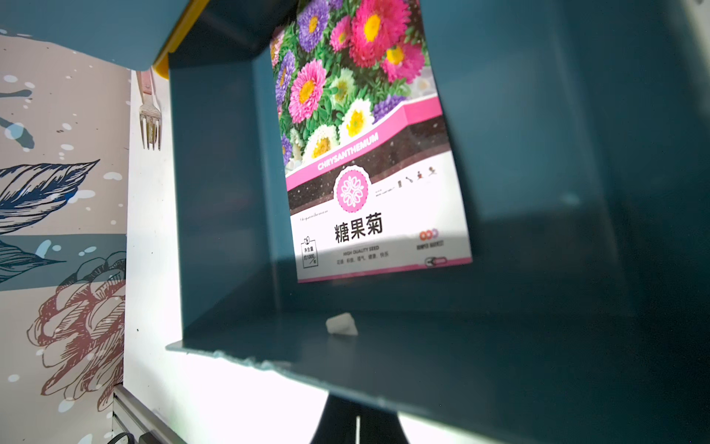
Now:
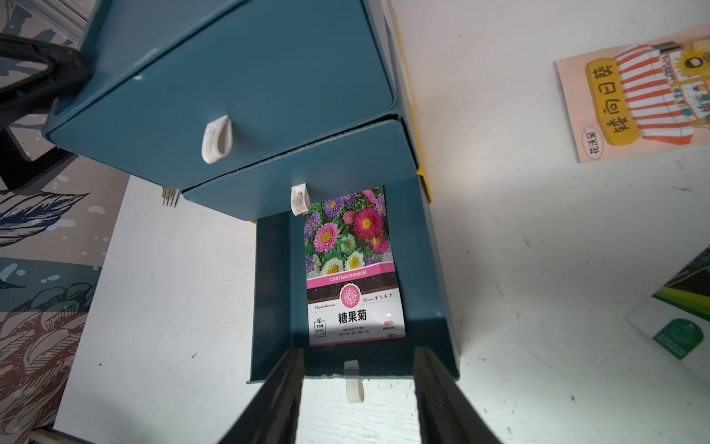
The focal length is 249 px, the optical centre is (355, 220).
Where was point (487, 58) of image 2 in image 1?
out of view
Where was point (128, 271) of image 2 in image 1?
[141, 233]
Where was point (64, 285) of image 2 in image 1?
[103, 255]
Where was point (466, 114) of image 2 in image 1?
out of view
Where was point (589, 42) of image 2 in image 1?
out of view
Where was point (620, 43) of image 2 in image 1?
out of view
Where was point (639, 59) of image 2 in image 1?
out of view
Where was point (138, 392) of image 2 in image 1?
[162, 360]
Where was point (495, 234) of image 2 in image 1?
out of view
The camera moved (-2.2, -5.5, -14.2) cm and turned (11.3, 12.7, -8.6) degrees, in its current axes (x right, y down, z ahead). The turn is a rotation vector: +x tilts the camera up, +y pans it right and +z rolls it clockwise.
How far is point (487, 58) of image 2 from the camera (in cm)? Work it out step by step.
Match in image 1: out of view, so can't triangulate
Estimated depth ≈ 29.5 cm
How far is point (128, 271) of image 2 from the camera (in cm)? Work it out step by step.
Match in image 1: (141, 233)
Lens distortion: small
Corrected for the turn = (141, 233) rotated by (-11.3, -12.7, 8.6) degrees = (10, 247)
Shift in x = 10 − 128 = -118 px
Pixels from centre = 10 − 355 = -345 px
Depth = (focal length × move right − pixels from centre × move ahead) / shift = (249 × (-2.2) − (-345) × (-14.2)) / (-118) = (-547.8 − 4899) / (-118) = -5446.8 / (-118) = 46.2 cm
